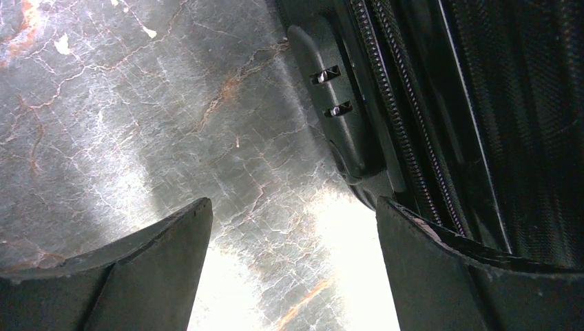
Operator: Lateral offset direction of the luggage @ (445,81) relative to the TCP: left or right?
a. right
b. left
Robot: a. right
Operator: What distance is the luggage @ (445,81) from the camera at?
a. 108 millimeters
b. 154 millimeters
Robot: a. 108 millimeters
